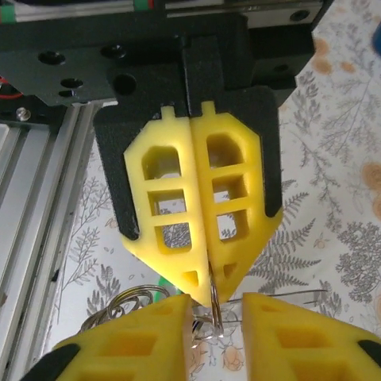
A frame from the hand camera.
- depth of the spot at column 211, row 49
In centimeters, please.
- That's 8.5 cm.
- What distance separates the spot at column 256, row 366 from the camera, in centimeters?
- 6.7 cm.
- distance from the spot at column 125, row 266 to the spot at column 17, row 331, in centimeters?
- I get 9.7 cm.
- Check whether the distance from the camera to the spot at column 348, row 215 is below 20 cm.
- No.
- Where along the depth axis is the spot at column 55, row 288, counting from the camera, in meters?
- Estimated at 0.278 m.
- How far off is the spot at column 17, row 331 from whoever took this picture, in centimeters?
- About 25.9 cm.
